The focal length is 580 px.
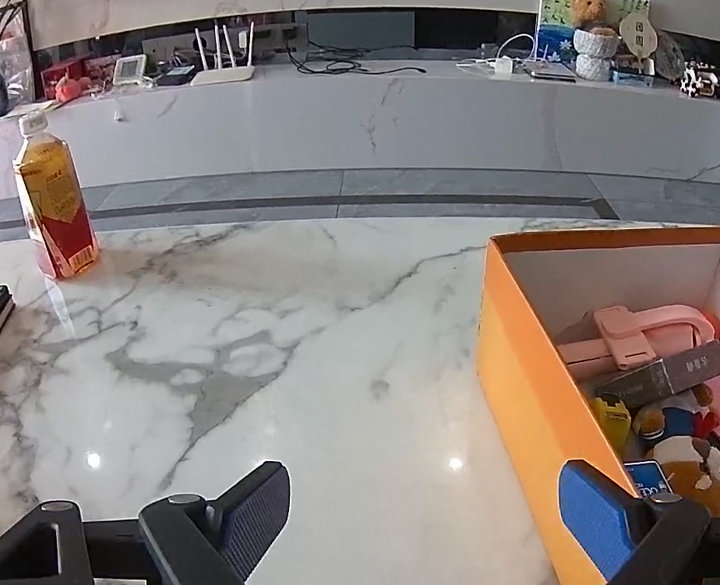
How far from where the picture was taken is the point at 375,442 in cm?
38.5

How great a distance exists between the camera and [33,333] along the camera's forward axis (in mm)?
504

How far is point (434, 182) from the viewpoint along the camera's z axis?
171.5cm

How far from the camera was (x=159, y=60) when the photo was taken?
1839 mm

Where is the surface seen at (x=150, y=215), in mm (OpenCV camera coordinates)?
(-616, -230, 1628)

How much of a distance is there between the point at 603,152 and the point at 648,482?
5.520 feet

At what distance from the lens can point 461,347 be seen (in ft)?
1.522

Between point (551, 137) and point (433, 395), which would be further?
point (551, 137)

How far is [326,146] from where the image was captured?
1.760 m

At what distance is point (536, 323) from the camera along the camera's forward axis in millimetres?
299

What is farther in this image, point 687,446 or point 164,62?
point 164,62

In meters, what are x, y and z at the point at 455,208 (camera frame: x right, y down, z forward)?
(0.259, -0.233, 1.576)

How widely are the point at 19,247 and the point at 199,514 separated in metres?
0.702

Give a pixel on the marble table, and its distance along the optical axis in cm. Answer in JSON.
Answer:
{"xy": [270, 357], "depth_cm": 46.4}

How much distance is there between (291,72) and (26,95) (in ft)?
3.393

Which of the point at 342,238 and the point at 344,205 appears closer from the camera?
the point at 342,238

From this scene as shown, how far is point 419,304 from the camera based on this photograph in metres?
0.515

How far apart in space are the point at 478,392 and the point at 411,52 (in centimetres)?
168.2

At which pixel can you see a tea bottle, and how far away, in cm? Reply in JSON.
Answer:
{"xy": [56, 209], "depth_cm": 54.3}
